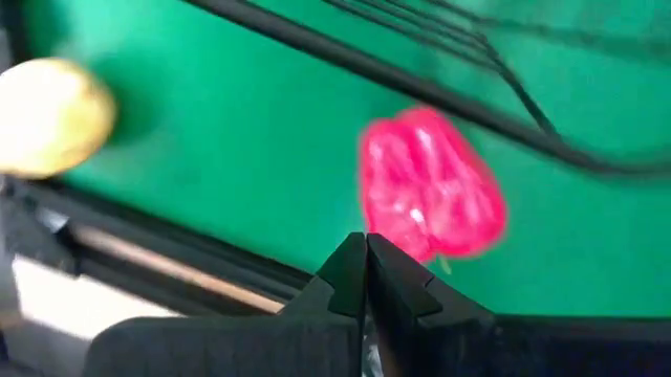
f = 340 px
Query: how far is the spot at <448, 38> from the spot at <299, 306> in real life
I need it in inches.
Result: Looks like 6.4in.
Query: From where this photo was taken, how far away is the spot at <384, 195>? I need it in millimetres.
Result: 176mm.
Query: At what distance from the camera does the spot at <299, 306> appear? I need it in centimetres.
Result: 6.2cm from the camera.
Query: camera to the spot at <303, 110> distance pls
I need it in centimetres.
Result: Somewhere near 20.2cm.
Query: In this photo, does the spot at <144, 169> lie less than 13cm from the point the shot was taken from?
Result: no
